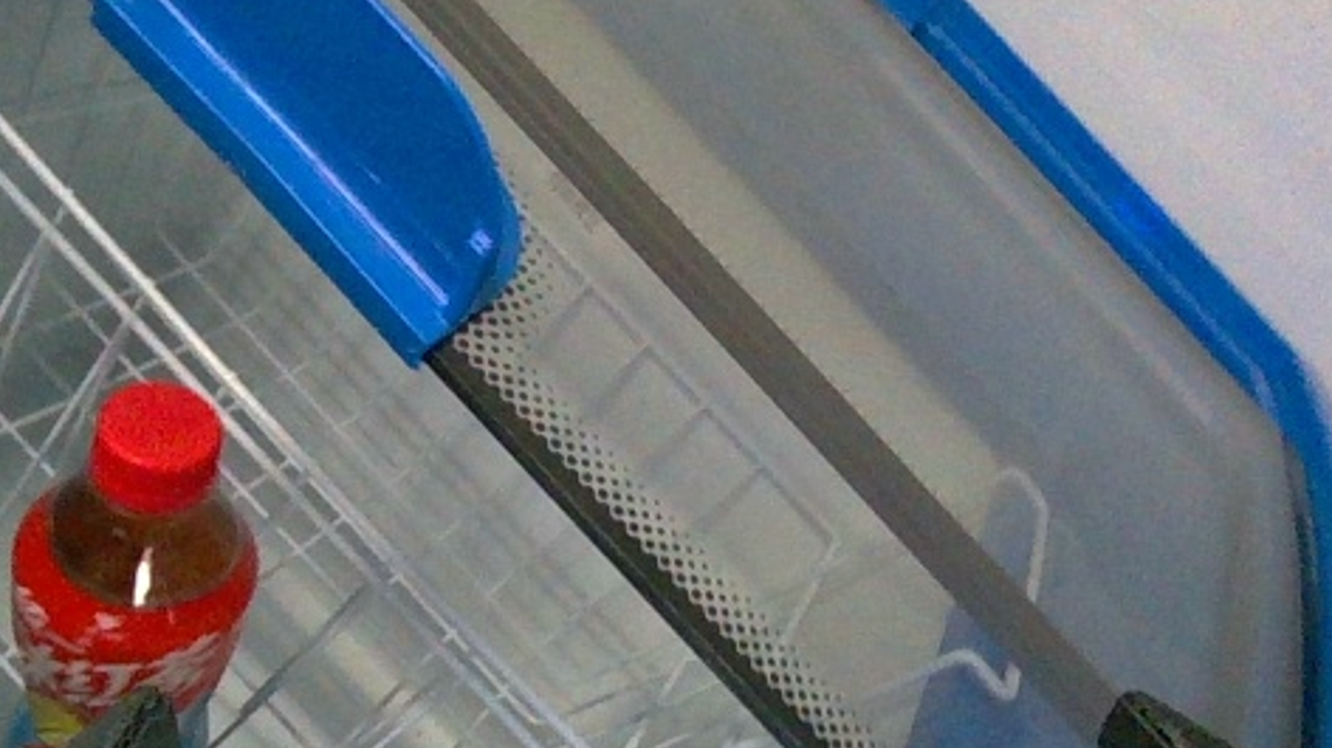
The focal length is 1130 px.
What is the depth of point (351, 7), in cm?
17.8
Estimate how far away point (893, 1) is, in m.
0.482
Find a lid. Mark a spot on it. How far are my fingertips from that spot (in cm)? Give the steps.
Where the fingertips would meet: pixel (625, 731), depth ~ 10.0 cm
Lid: pixel (156, 444), depth ~ 26.4 cm
Forward = object depth - fingertip depth = 26.4 - 10.0 = 16.4 cm
Right of the fingertips ~ -9.7 cm
Down from the fingertips ~ -3.0 cm
Straight-line distance = sqrt(forward**2 + right**2 + down**2) = sqrt(16.4**2 + (-9.7)**2 + (-3.0)**2) = 19.3 cm
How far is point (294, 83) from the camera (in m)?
0.189
